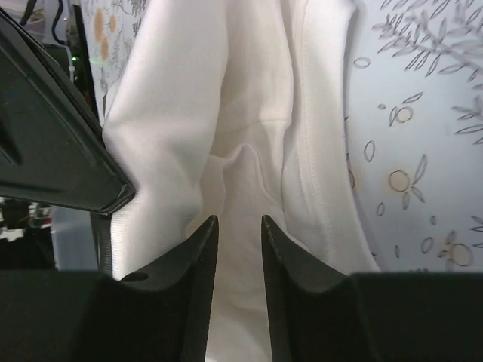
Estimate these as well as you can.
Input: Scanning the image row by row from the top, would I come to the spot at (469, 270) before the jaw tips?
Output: No.
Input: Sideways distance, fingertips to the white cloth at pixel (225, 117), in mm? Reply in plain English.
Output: Measured sideways from the fingers, the position of the white cloth at pixel (225, 117) is 9 mm left.
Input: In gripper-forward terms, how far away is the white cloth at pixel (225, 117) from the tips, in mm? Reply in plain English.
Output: The forward offset of the white cloth at pixel (225, 117) from the gripper's fingertips along the gripper's axis is 61 mm.
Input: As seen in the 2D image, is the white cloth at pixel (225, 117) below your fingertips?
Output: No.
